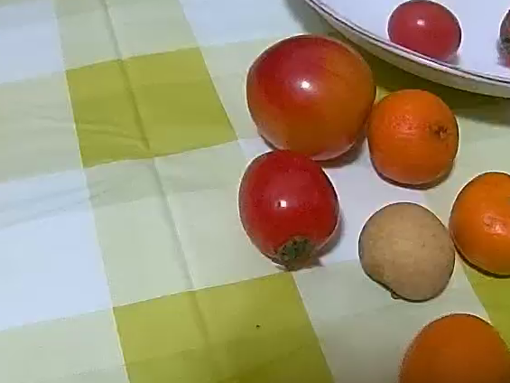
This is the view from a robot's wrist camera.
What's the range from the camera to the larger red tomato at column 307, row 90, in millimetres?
About 207 mm
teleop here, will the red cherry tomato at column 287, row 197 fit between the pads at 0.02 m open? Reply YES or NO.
NO
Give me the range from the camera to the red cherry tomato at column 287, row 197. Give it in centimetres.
About 19 cm
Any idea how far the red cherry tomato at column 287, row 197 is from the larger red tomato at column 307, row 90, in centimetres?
About 4 cm
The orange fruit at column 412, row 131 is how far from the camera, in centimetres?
About 21 cm
